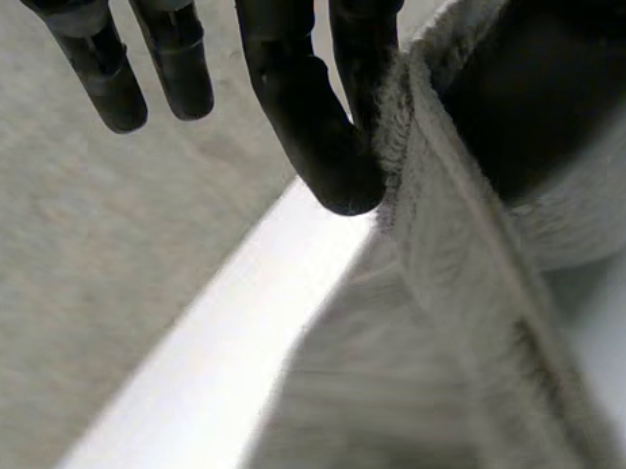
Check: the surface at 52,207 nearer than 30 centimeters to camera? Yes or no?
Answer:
no
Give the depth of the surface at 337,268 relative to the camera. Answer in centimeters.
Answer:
48.8 centimeters
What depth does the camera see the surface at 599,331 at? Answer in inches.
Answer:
10.3 inches
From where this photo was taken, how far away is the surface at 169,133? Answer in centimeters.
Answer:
65.9 centimeters
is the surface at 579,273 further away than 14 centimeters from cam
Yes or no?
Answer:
yes
